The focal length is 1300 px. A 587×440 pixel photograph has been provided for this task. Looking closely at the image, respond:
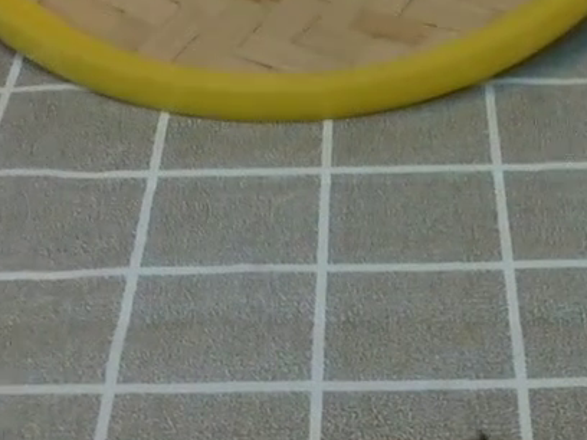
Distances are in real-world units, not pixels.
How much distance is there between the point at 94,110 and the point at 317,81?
66 mm

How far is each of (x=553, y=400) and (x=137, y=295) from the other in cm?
10.4

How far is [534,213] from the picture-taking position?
336mm

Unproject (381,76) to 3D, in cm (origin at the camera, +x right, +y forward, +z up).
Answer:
(2.5, 36.5, 4.0)

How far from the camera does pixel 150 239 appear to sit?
13.30 inches

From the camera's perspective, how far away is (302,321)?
1.024ft

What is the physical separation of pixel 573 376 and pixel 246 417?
2.95 inches

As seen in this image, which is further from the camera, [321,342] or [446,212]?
[446,212]

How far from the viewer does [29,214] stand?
1.144ft

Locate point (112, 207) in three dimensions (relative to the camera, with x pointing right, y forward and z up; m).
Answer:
(-0.047, 0.349, 0.003)

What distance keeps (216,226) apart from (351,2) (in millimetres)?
96

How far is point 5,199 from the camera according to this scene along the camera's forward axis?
1.162ft

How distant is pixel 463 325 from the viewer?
0.308 m

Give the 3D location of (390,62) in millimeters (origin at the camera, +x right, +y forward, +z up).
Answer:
(28, 369, 45)

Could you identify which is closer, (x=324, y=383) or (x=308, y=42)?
(x=324, y=383)

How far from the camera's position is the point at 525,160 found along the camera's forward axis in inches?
13.84

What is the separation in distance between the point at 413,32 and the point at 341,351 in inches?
4.73

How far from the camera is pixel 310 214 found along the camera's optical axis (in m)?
0.341

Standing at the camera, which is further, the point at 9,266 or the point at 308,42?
the point at 308,42

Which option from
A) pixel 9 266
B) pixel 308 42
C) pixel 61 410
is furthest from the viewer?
pixel 308 42

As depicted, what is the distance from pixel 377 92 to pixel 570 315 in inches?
3.68

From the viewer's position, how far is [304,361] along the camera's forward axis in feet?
0.992

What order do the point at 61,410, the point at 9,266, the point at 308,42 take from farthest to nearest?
1. the point at 308,42
2. the point at 9,266
3. the point at 61,410
